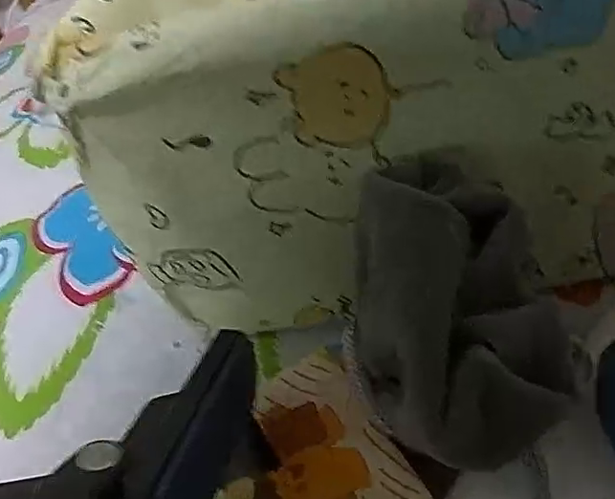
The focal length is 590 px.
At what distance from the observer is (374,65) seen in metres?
0.099

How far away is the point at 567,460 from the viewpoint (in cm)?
9.8

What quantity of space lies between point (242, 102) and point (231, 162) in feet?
0.047

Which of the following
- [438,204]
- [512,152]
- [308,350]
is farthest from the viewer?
[308,350]

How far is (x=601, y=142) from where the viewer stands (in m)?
0.111

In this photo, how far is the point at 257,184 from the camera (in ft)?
0.394

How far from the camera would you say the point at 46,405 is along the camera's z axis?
175 mm

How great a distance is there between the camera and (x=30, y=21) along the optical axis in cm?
44.6

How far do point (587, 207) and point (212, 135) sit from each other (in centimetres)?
8.6

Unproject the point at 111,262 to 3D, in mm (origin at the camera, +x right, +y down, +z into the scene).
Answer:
(-74, 6, 212)

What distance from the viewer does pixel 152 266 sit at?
0.143 meters

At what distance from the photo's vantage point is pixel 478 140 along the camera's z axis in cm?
11.3

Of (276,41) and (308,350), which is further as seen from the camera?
(308,350)

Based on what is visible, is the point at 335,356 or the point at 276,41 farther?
the point at 335,356

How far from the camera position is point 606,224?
130 mm

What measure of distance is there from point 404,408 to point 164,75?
6.9cm

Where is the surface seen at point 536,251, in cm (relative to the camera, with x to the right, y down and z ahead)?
(5.6, 0.1, 13.8)

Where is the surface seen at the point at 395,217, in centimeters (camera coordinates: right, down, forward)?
(1.4, -0.5, 9.3)

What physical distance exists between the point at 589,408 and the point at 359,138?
71 millimetres

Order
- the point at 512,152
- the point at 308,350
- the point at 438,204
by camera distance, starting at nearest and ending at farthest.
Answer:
1. the point at 438,204
2. the point at 512,152
3. the point at 308,350

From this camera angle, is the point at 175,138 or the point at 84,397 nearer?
the point at 175,138

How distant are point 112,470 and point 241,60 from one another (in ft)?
0.224

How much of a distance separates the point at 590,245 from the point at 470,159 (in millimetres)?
46
